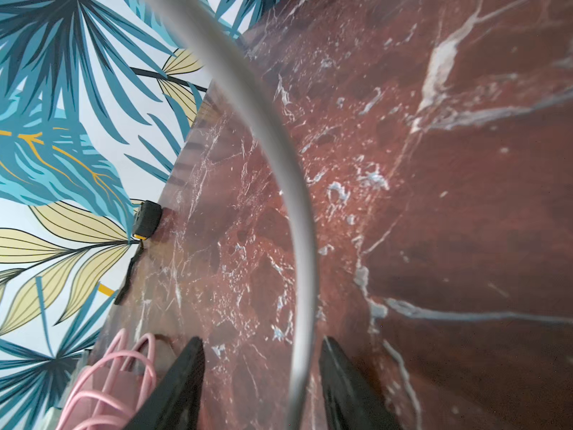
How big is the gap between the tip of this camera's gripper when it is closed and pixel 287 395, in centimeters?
4.0

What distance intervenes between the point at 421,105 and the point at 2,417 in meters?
0.89

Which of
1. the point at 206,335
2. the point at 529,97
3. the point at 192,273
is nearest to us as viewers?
the point at 529,97

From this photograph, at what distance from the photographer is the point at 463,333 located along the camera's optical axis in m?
0.08

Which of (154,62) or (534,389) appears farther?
(154,62)

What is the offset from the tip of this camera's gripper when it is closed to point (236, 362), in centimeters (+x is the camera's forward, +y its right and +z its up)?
(5.4, -1.9, -3.7)

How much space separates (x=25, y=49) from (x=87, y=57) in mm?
88

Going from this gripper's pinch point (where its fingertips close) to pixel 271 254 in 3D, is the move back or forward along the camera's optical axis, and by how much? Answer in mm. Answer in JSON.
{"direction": "forward", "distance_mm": 65}

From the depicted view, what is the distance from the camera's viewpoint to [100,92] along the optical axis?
435 millimetres

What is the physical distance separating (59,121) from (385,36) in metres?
0.56

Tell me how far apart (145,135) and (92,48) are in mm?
167

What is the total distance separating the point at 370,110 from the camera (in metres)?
0.14

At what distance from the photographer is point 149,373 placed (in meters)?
0.19

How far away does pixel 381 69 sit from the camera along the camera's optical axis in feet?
0.48

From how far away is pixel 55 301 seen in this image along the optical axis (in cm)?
47.1

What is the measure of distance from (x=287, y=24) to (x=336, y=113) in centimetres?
18.7

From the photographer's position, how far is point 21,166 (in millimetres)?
391

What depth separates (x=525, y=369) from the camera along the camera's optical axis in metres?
0.07

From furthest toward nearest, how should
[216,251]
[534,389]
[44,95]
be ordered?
[44,95]
[216,251]
[534,389]

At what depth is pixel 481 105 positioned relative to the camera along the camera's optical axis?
101 millimetres

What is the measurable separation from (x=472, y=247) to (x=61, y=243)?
64.4 centimetres

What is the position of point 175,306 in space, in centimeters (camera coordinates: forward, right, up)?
(24.0, -11.5, -8.9)

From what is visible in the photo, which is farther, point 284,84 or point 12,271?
point 12,271

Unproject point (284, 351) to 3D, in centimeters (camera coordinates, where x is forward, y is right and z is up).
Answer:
(12.6, -0.2, -6.6)

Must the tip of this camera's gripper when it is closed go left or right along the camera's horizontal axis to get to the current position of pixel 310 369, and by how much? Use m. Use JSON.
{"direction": "right", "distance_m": 0.022}

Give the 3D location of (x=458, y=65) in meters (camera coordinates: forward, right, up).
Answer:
(0.113, 0.073, 0.061)

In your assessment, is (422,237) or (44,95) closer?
(422,237)
